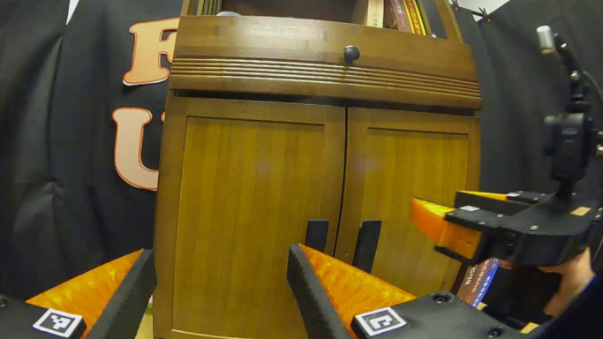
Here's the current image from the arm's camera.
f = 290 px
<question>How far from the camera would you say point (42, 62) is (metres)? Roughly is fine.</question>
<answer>Approx. 0.61 metres.</answer>
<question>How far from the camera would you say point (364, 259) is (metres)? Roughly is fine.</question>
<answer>Approx. 0.42 metres.</answer>
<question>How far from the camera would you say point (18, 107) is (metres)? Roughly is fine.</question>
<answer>Approx. 0.52 metres.</answer>
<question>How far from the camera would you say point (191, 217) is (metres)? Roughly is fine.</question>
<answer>Approx. 0.39 metres.</answer>
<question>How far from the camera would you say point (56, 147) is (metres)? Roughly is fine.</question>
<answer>Approx. 0.72 metres.</answer>
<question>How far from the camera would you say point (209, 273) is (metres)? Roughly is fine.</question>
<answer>Approx. 0.41 metres.</answer>
